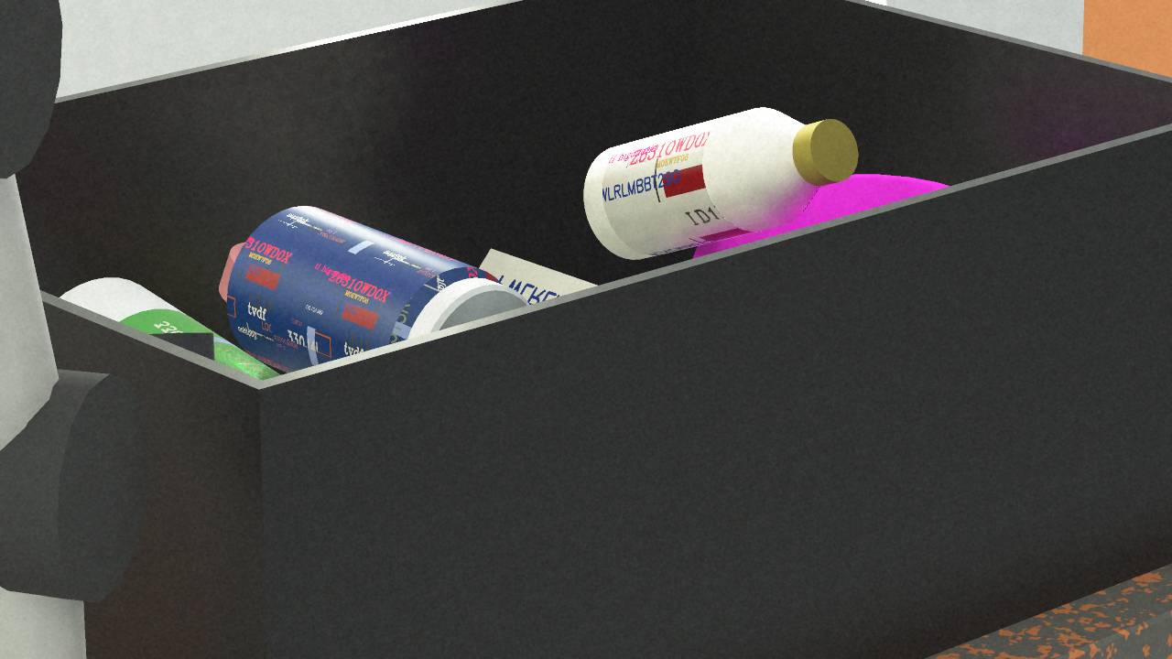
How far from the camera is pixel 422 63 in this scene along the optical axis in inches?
82.33

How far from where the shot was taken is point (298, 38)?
574.2 cm

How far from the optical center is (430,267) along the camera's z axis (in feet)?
5.522

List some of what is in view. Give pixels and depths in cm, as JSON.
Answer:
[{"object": "bottle", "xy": [712, 181], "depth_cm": 193.8}]

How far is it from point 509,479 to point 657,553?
98 millimetres

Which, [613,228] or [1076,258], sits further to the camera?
[613,228]

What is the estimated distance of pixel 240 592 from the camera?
1.595 m

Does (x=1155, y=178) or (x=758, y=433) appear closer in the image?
(x=758, y=433)

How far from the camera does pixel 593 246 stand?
2.204 metres

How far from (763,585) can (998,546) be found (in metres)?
0.152

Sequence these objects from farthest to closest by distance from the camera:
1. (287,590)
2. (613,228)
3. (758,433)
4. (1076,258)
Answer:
(613,228)
(1076,258)
(758,433)
(287,590)

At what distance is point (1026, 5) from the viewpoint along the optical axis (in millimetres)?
5896

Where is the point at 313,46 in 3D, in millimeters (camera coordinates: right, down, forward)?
(-137, -142, 2041)

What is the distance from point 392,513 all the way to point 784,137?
1.268 ft

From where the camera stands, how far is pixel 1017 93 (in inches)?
80.43

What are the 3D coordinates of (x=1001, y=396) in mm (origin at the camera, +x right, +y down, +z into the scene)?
(189, 31, 1849)

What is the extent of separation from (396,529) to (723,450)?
0.180 m

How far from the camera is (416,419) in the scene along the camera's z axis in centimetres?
161.2
